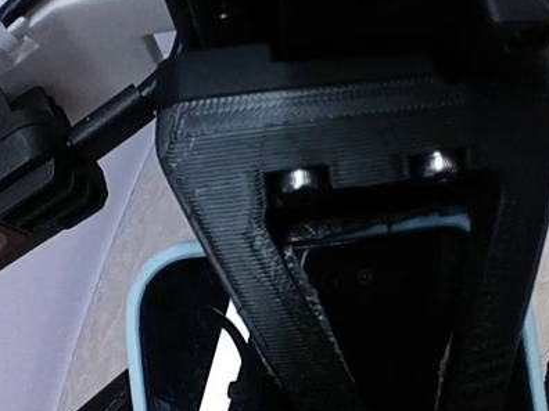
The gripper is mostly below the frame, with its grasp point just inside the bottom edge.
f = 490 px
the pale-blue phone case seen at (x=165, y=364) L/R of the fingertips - Left.
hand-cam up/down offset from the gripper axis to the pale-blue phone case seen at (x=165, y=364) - Up by 1.6 cm.
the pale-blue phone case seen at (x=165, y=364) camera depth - 8.0 cm.
